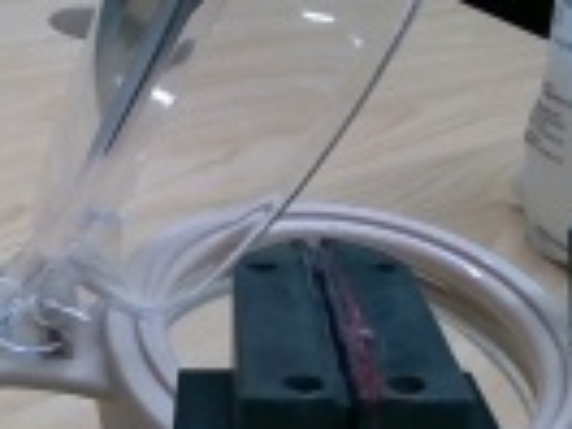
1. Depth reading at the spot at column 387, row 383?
8.4 cm.
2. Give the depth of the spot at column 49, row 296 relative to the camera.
14.2 cm.
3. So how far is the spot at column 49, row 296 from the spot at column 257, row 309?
5.3 cm.
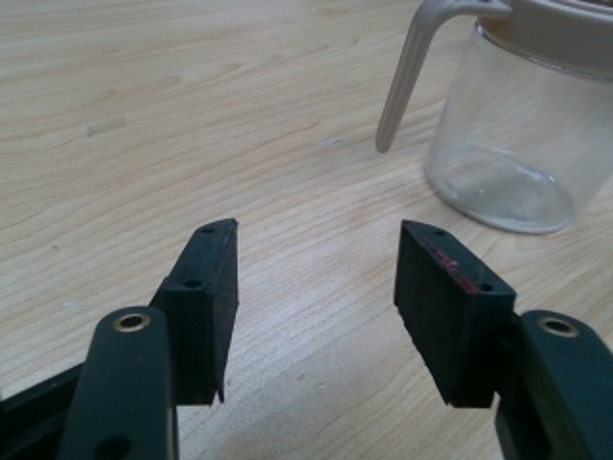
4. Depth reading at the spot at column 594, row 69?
19.4 cm.
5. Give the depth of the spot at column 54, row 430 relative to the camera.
5.7 cm.
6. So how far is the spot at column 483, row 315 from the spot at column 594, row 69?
17.4 cm.
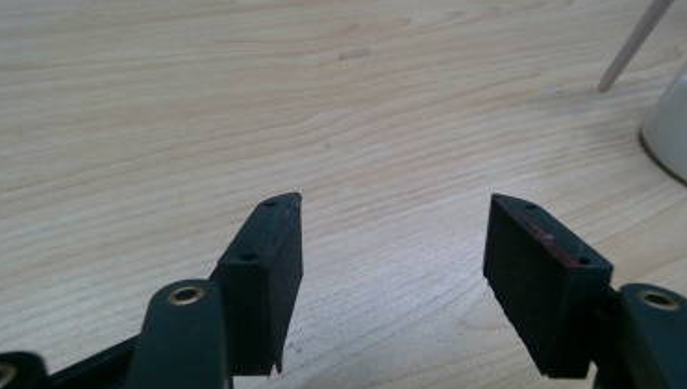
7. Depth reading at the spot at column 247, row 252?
7.3 cm.
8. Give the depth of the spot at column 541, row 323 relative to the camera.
7.7 cm.
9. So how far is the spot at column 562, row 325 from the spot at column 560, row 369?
1.0 cm.
